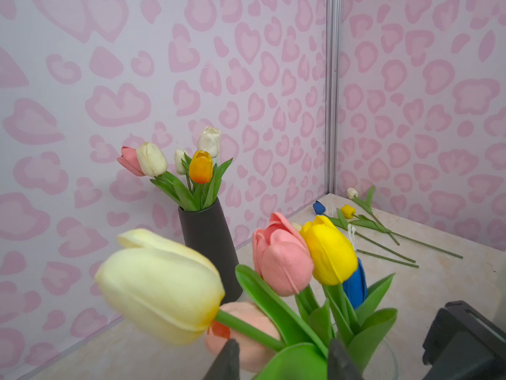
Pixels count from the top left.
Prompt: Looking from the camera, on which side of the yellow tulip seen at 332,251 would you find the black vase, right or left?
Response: left

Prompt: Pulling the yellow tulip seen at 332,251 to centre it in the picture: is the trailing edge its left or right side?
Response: right

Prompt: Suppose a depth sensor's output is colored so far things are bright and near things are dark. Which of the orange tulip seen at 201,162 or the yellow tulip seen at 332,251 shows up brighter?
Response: the orange tulip

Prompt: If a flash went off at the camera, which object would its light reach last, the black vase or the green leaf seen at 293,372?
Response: the black vase

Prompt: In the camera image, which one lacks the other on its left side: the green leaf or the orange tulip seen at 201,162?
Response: the orange tulip

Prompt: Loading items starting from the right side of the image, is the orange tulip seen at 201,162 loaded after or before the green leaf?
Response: after

